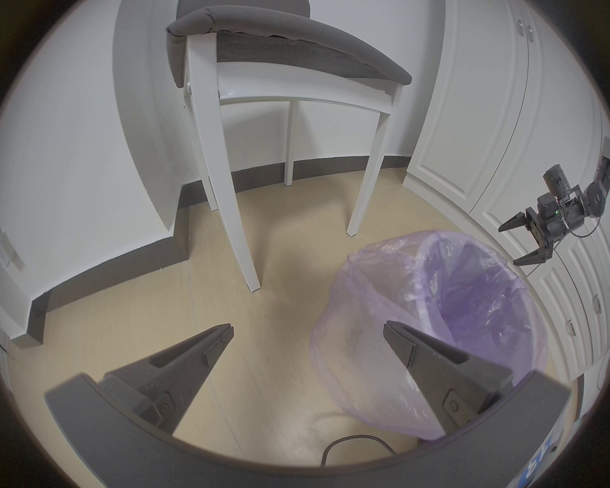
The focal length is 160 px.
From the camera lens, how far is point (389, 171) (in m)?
0.960

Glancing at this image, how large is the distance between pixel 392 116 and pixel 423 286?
335 millimetres

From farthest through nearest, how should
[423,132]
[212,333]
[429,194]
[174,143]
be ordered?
1. [429,194]
2. [423,132]
3. [174,143]
4. [212,333]

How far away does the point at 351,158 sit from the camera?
0.800m

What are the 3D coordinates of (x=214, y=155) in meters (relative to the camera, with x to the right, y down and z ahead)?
(-0.092, -0.092, 0.144)

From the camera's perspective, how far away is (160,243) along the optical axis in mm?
321

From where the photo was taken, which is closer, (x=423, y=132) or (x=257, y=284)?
(x=257, y=284)

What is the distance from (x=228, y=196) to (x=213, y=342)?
16.3 centimetres

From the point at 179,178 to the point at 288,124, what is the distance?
0.432 meters

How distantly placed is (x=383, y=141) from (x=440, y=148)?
1.870ft

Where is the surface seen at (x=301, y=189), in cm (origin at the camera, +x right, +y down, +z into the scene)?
(-1.2, -23.1, 67.4)

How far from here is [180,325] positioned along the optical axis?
282mm

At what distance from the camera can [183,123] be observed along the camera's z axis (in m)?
0.365

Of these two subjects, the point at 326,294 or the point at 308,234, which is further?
the point at 308,234

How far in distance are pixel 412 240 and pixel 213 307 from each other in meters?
0.386

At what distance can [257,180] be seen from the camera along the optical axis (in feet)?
2.089

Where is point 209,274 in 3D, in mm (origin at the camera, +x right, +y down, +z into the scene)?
(-237, 75, 377)

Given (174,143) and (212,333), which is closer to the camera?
(212,333)

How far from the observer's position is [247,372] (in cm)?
24.5

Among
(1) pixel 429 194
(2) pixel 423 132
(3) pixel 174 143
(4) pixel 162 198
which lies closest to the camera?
(4) pixel 162 198

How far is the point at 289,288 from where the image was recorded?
37.3 cm

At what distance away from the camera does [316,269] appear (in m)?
0.415

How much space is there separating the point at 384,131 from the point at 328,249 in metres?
0.325
